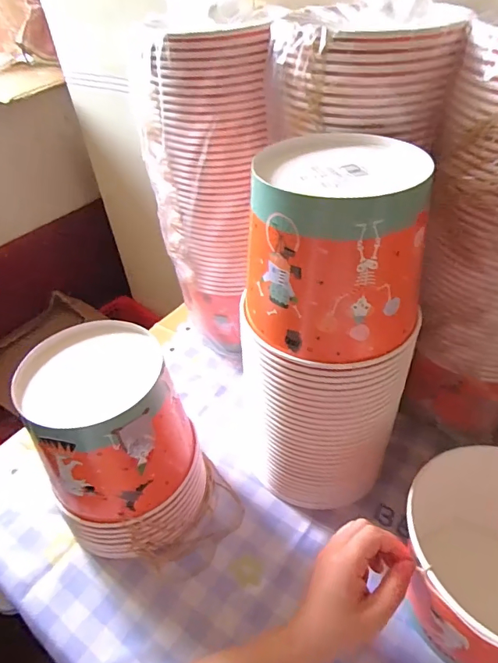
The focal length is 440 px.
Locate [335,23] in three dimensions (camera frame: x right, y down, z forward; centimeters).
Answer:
(8.4, -30.1, 43.0)

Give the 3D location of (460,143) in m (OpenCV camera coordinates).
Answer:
(0.175, -0.155, 0.364)

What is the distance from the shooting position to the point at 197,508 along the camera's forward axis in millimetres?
504

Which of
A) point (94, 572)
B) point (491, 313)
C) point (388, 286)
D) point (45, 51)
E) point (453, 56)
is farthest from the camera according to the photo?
point (45, 51)

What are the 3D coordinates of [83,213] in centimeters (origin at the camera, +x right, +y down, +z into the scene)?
(-39.9, -28.5, 106.0)

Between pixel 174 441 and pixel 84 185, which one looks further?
pixel 84 185

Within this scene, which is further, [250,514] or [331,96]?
[250,514]

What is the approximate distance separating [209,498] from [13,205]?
87.0 cm

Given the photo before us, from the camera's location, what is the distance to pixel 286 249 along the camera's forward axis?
1.031 ft

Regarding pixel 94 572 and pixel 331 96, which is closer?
pixel 331 96

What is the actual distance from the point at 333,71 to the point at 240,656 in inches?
18.77

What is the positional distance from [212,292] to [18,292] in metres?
0.607

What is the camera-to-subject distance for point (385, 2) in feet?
1.229

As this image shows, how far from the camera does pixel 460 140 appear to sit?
0.362m

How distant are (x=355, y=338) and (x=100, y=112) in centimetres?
88.8

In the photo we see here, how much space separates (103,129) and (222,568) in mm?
926

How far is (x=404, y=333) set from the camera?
0.363 metres

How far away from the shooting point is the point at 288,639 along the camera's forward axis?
0.342 metres

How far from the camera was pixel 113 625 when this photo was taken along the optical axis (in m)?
0.420

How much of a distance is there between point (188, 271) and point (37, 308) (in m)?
0.636

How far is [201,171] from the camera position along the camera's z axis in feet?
1.602

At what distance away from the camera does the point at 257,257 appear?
1.158ft

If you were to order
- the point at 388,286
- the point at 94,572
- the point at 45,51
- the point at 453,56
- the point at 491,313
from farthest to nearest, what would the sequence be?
the point at 45,51, the point at 94,572, the point at 491,313, the point at 453,56, the point at 388,286
